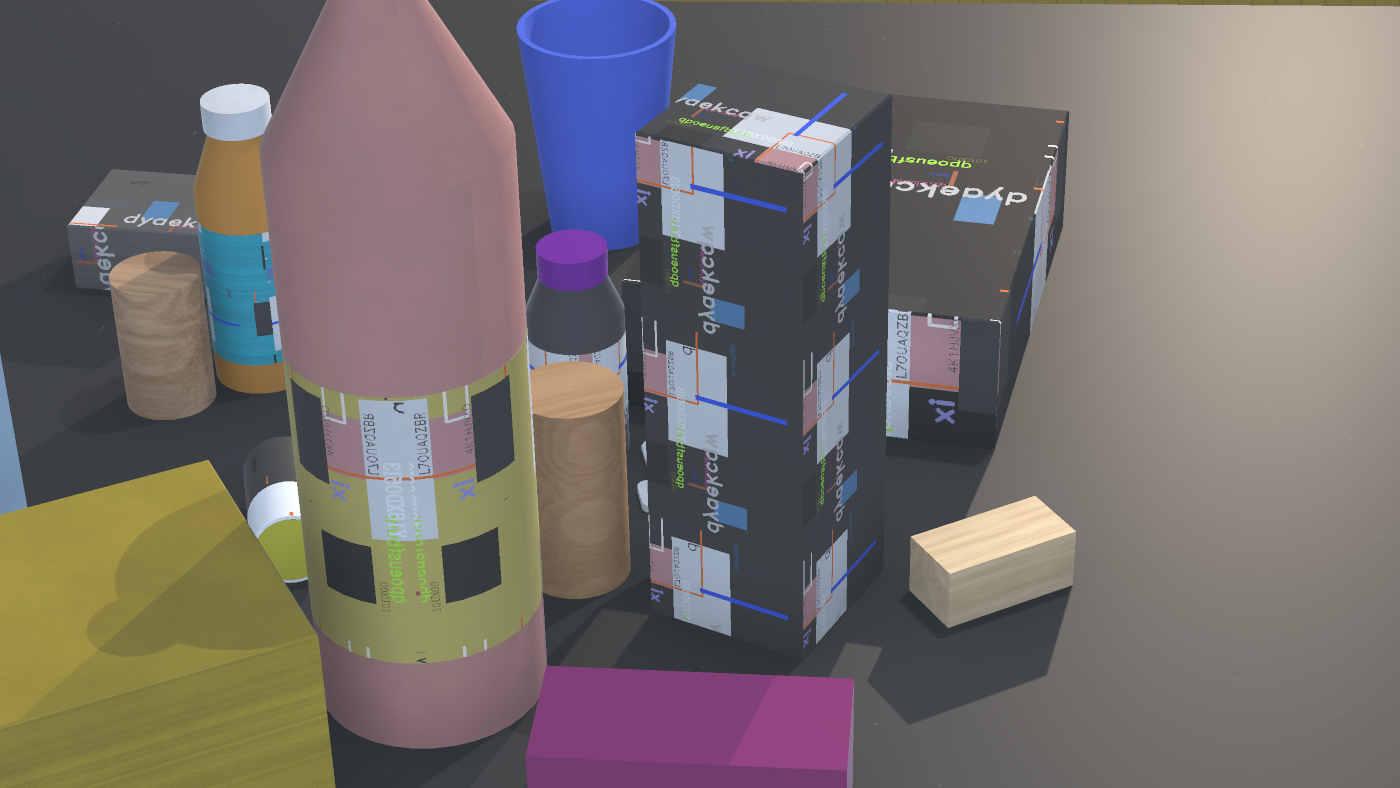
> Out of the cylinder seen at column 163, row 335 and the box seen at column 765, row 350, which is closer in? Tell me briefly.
The box, I think.
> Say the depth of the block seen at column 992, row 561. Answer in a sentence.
I'd say 110.0 centimeters.
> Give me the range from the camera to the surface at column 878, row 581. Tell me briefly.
Close to 113.3 centimeters.
